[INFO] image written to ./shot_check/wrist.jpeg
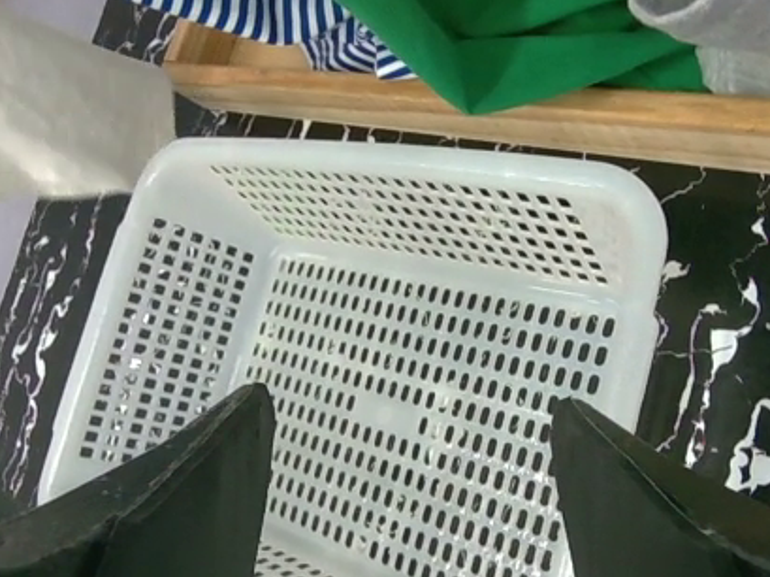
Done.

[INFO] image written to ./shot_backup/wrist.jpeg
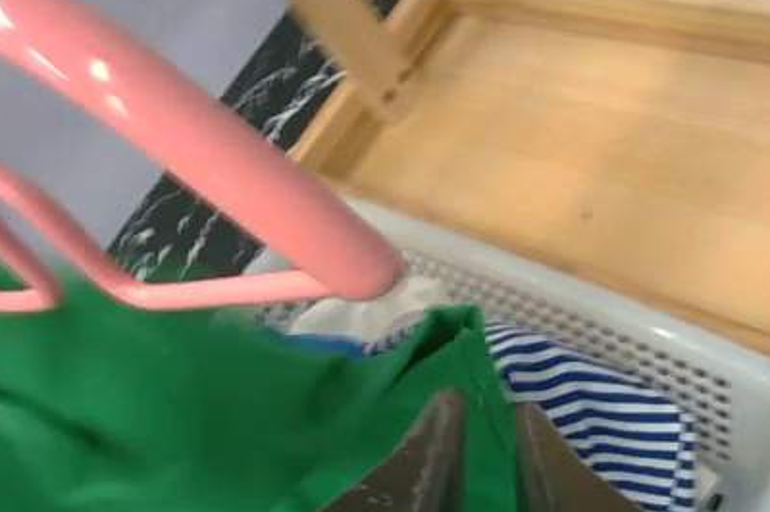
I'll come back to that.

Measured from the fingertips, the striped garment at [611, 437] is 0.22m away.
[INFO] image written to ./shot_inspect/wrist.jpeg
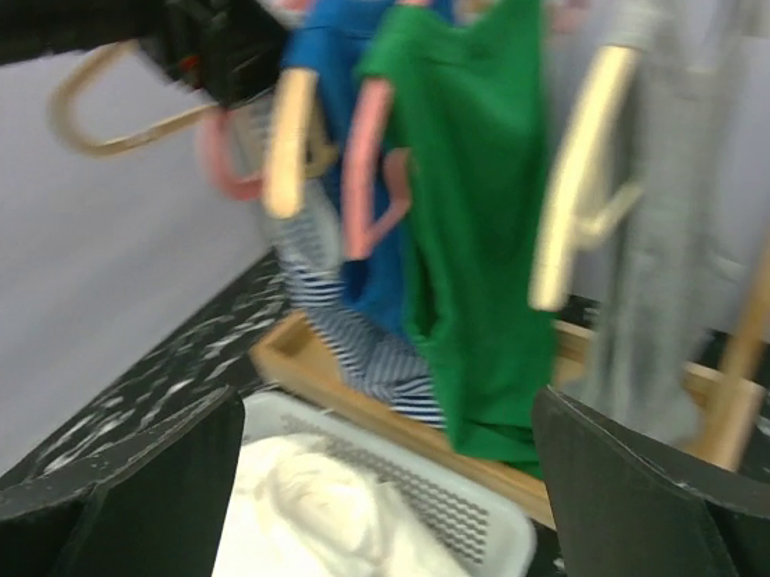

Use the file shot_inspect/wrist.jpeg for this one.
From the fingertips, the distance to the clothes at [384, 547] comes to 0.37m.
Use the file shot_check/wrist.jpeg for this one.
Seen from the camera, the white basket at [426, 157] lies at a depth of 0.36m.
